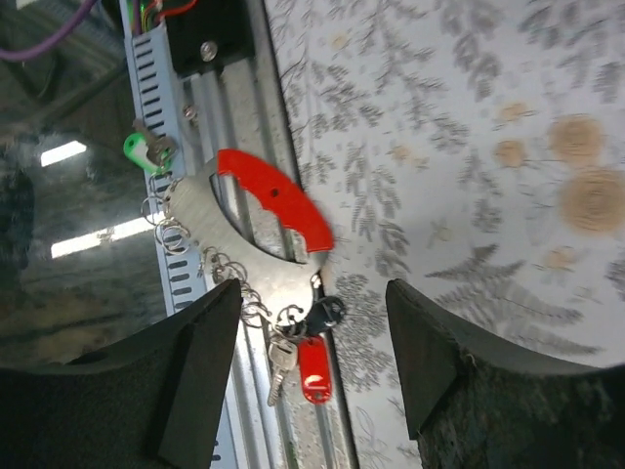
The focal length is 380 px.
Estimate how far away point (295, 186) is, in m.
0.283
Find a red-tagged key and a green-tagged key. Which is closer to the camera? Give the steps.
Red-tagged key: pixel (313, 352), depth: about 27.2 cm
Green-tagged key: pixel (135, 146), depth: about 32.0 cm
Comparison: 27.2 < 32.0
Closer to the camera: red-tagged key
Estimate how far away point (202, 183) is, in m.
0.306
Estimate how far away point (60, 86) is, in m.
0.358
